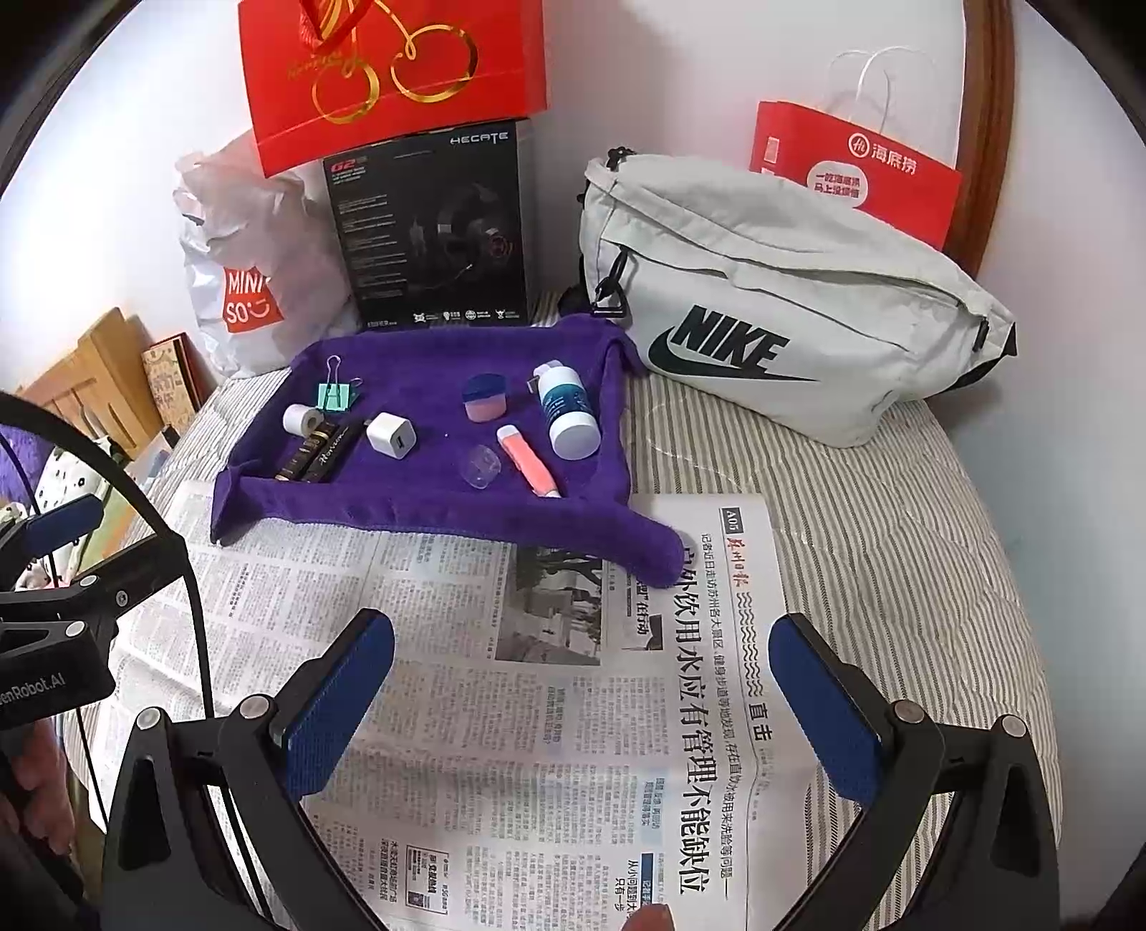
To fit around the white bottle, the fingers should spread 3 cm.
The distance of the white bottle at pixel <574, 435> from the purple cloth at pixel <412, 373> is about 21 cm.
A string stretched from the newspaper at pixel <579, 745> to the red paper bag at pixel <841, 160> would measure 52 cm.
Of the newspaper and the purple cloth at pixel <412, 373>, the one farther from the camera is the purple cloth.
